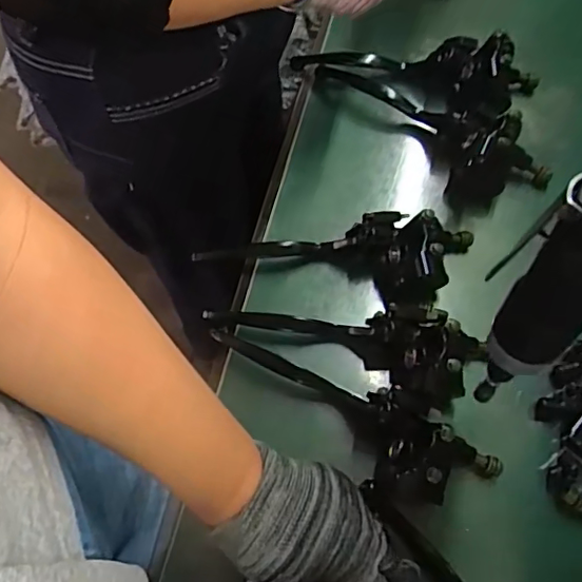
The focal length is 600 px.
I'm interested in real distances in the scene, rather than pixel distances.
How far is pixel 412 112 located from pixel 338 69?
9.8cm

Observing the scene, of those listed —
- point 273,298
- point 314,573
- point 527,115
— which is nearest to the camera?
point 314,573

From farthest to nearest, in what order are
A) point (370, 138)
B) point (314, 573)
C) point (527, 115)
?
1. point (527, 115)
2. point (370, 138)
3. point (314, 573)

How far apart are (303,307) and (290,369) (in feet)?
0.23

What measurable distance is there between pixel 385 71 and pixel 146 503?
51.1 centimetres

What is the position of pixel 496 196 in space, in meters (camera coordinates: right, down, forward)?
(0.207, -0.095, 0.603)

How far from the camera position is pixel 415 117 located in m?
0.63

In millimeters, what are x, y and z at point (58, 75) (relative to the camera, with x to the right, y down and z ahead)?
(-207, -192, 533)

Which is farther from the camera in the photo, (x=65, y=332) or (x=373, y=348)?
(x=373, y=348)

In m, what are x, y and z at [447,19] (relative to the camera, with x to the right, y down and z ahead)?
(0.207, -0.359, 0.790)

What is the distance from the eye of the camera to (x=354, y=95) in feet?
2.14

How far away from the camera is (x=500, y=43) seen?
595 millimetres

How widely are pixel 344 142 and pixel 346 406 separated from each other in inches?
12.27

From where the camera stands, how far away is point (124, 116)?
556 millimetres

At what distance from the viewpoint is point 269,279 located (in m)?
0.57

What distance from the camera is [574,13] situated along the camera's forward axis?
30.92 inches

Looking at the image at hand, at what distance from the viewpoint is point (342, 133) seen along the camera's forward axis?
66.9 centimetres

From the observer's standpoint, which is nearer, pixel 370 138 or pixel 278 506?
pixel 278 506

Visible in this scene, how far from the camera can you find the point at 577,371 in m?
0.51

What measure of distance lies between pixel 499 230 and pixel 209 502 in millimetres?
432

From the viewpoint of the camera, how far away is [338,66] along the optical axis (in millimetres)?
658

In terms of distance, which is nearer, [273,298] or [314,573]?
[314,573]

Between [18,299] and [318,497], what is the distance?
0.22m
